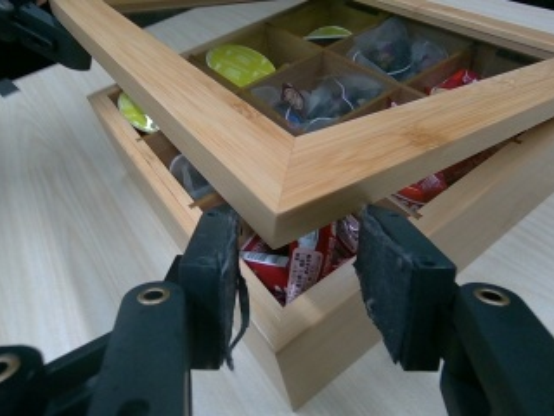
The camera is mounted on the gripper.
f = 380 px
From the camera, how far is the spot at x=40, y=207? 0.298 m
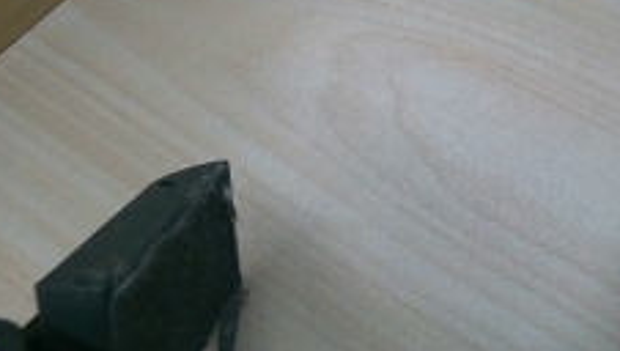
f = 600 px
From the camera, how far is the spot at x=102, y=215? 0.117 m
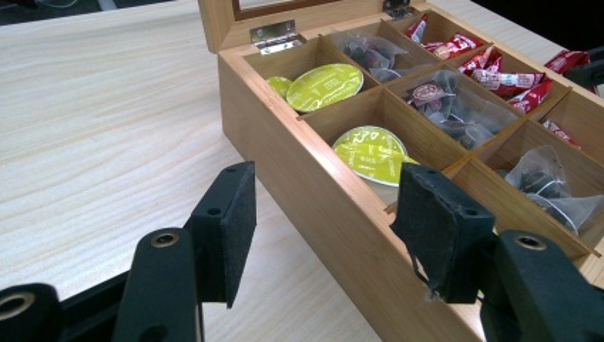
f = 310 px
From the camera, how far is the spot at x=534, y=77? 0.239 m
